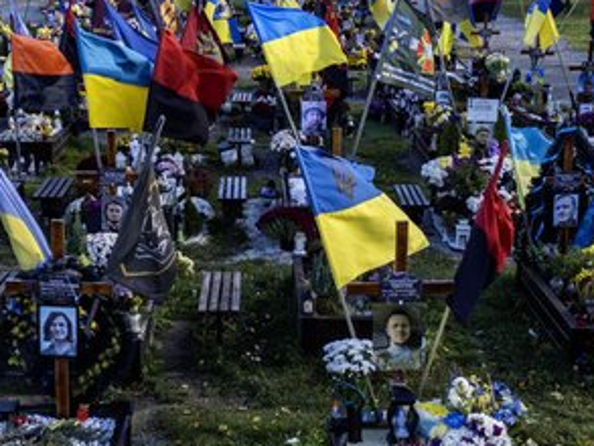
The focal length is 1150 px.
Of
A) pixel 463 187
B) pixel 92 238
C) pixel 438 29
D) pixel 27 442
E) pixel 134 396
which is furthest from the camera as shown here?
pixel 438 29

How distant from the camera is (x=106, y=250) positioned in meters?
15.2

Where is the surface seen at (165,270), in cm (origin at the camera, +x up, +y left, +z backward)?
(-51, 140, -1217)

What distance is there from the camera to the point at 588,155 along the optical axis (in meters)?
18.0

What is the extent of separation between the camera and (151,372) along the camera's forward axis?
45.6 feet

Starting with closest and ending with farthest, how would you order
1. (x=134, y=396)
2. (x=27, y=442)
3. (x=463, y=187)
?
1. (x=27, y=442)
2. (x=134, y=396)
3. (x=463, y=187)

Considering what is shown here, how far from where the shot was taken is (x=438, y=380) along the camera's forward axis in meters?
13.7

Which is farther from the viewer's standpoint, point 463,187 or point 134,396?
point 463,187

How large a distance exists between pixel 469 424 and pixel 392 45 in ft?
24.8

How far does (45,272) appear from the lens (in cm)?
1100

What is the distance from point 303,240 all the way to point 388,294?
14.7 feet

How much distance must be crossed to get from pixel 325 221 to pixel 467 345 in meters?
5.05

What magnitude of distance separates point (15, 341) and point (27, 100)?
15.8 ft

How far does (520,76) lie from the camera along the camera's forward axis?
103 ft

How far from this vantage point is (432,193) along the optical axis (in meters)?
20.6

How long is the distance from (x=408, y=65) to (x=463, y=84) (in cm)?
1354

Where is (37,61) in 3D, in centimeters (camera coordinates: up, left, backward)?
(233, 378, -1690)

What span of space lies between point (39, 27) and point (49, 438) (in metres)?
28.1

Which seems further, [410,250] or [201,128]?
[201,128]

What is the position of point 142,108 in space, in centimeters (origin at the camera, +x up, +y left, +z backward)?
(141, 191, -1431)

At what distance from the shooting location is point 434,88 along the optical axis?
16.5 metres

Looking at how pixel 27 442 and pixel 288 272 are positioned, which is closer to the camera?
pixel 27 442

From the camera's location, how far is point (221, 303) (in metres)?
14.7
